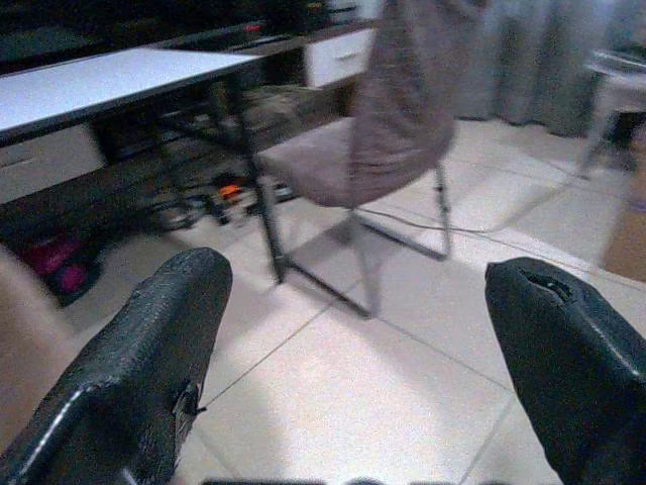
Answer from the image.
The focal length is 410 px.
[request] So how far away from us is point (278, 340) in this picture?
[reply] 1.137 m or so.
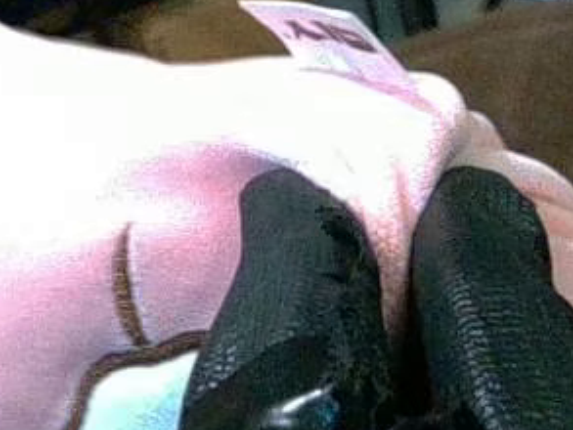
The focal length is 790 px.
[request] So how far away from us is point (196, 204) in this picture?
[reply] 0.107 m or so.
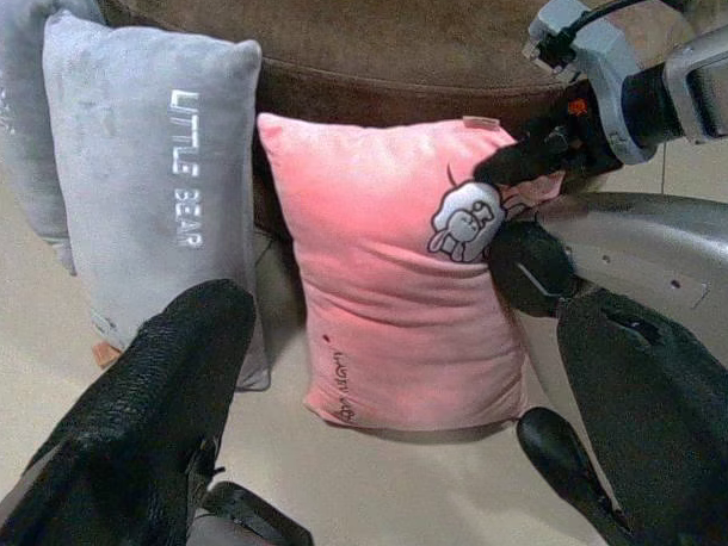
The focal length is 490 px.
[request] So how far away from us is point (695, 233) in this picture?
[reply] 0.307 m or so.
